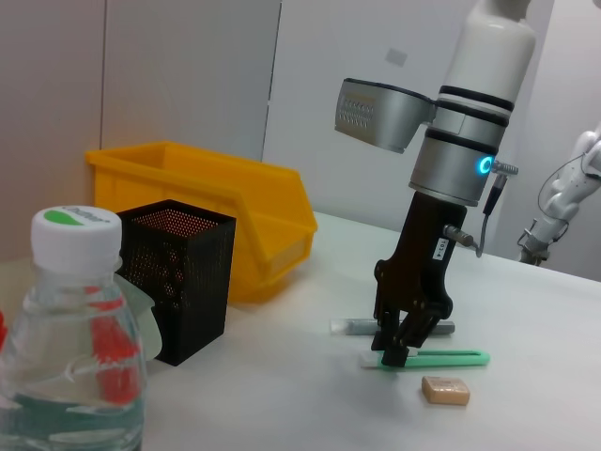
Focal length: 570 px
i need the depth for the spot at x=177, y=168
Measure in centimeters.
The spot at x=177, y=168 sits about 70.0 cm away.
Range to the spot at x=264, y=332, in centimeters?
Close to 52.8 cm.
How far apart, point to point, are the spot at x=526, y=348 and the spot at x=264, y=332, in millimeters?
Straight line: 265 mm.
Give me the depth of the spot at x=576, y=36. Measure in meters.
Close to 2.306 m.
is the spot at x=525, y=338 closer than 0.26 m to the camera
nope
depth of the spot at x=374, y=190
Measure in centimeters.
It's 94.5 cm away.
